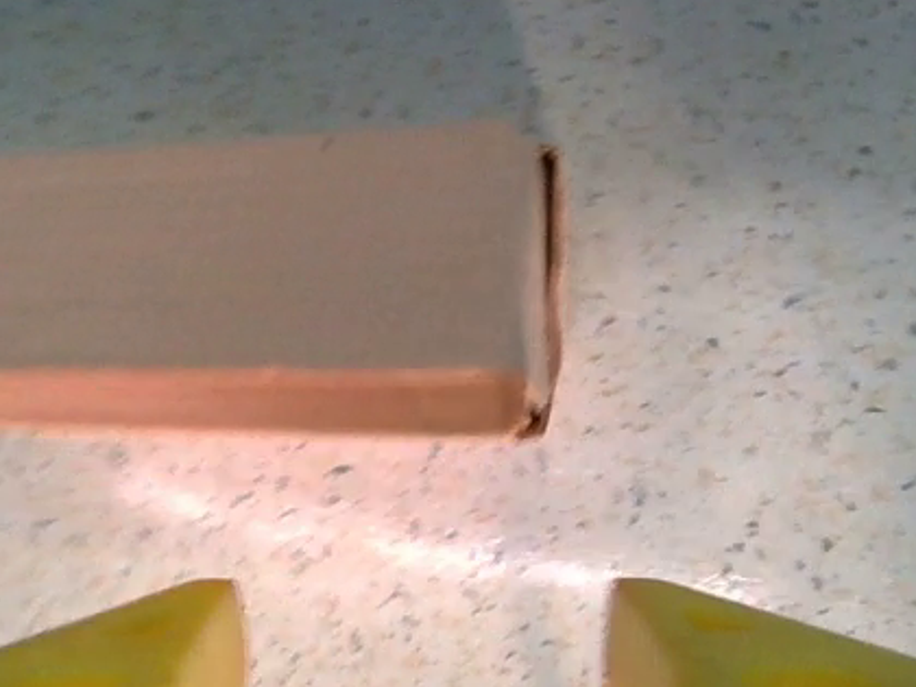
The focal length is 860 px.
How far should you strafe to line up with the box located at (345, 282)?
Left: 10mm

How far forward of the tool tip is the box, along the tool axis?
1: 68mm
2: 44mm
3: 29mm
3

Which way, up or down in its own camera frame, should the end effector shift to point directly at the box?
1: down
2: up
2

